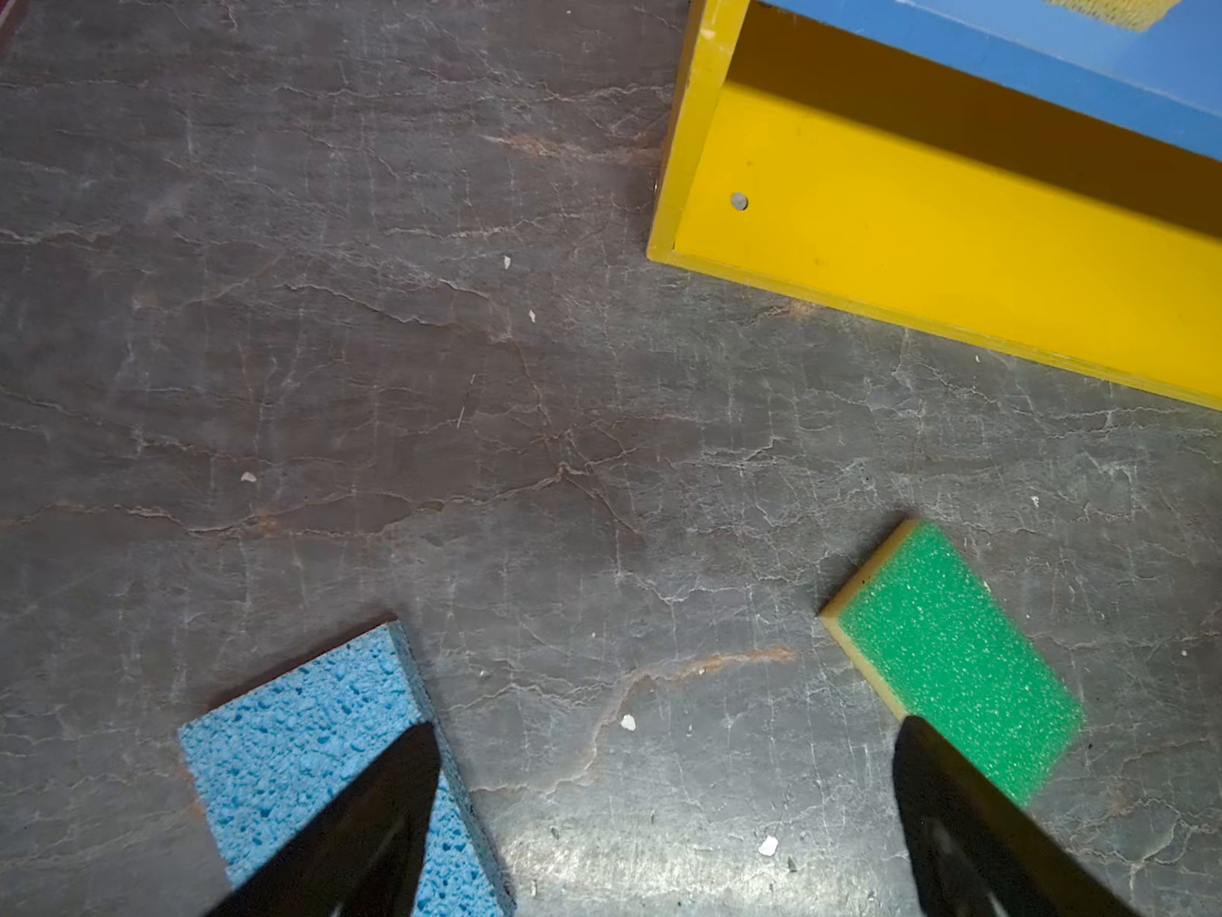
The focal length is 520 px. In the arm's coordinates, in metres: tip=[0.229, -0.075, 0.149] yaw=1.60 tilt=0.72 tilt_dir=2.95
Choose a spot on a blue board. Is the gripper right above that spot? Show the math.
Blue board: at (1188, 103)
Where the gripper would land: (607, 650)
Offset right in the image ≈ 0.156 m
Offset up in the image ≈ 0.157 m
Image right, in the arm's axes = (cos(yaw), sin(yaw)) = (cos(1.60), sin(1.60)) = (-0.029, 1.000)
Image up, in the arm's axes = (-sin(yaw), cos(yaw)) = (-1.000, -0.029)
Move = offset right × image right + offset up × image up = 0.156 × (-0.029, 1.000) + 0.157 × (-1.000, -0.029) = (-0.162, 0.151) m
New position = tip + move = (0.229, -0.075) + (-0.162, 0.151) = (0.067, 0.076) m
Length of the move = √((-0.162)² + 0.151²) = 0.221 m
Lined up (within 0.02 m)? 0.221 ≥ 0.02, so no
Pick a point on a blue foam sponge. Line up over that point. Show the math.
Blue foam sponge: at (286, 743)
Where the gripper would land: (607, 650)
Offset right in the image ≈ -0.119 m
Offset up in the image ≈ -0.027 m
Image right, in the arm's axes = (cos(yaw), sin(yaw)) = (cos(1.60), sin(1.60)) = (-0.029, 1.000)
Image up, in the arm's axes = (-sin(yaw), cos(yaw)) = (-1.000, -0.029)
Move = offset right × image right + offset up × image up = -0.119 × (-0.029, 1.000) + (-0.027) × (-1.000, -0.029) = (0.030, -0.118) m
New position = tip + move = (0.229, -0.075) + (0.030, -0.118) = (0.259, -0.193) m
Length of the move = √(0.030² + (-0.118)²) = 0.122 m
Lined up already (within 0.02 m)? 0.122 ≥ 0.02, so no
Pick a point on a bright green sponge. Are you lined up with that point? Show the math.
Bright green sponge: at (918, 622)
Where the gripper would land: (607, 650)
Offset right in the image ≈ 0.140 m
Offset up in the image ≈ 0.011 m
Image right, in the arm's axes = (cos(yaw), sin(yaw)) = (cos(1.60), sin(1.60)) = (-0.029, 1.000)
Image up, in the arm's axes = (-sin(yaw), cos(yaw)) = (-1.000, -0.029)
Move = offset right × image right + offset up × image up = 0.140 × (-0.029, 1.000) + 0.011 × (-1.000, -0.029) = (-0.015, 0.140) m
New position = tip + move = (0.229, -0.075) + (-0.015, 0.140) = (0.214, 0.065) m
Length of the move = √((-0.015)² + 0.140²) = 0.141 m
Lined up (within 0.02 m)? 0.141 ≥ 0.02, so no
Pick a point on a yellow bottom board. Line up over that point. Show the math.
Yellow bottom board: at (948, 208)
Where the gripper would land: (607, 650)
Offset right in the image ≈ 0.189 m
Offset up in the image ≈ 0.224 m
Image right, in the arm's axes = (cos(yaw), sin(yaw)) = (cos(1.60), sin(1.60)) = (-0.029, 1.000)
Image up, in the arm's axes = (-sin(yaw), cos(yaw)) = (-1.000, -0.029)
Move = offset right × image right + offset up × image up = 0.189 × (-0.029, 1.000) + 0.224 × (-1.000, -0.029) = (-0.229, 0.183) m
New position = tip + move = (0.229, -0.075) + (-0.229, 0.183) = (0.000, 0.108) m
Length of the move = √((-0.229)² + 0.183²) = 0.293 m
Lined up already (within 0.02 m)? 0.293 ≥ 0.02, so no
